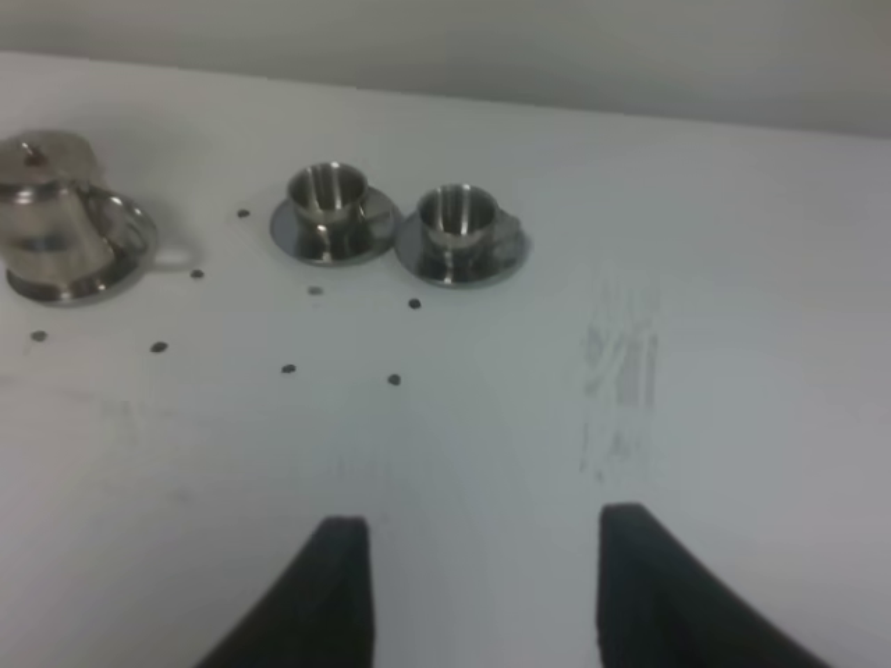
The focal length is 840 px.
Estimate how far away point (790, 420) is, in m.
0.502
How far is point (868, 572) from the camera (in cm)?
43.2
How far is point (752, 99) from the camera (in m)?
0.752
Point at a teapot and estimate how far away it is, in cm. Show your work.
Position in the image: (49, 215)
Opposite edges: (80, 137), (80, 299)
Span in the image = 299 − 137 = 162 px
Actual span ≈ 10.7 cm
Depth = focal length × actual span / span in the image = 840 × 10.7 / 162 = 55.5 cm
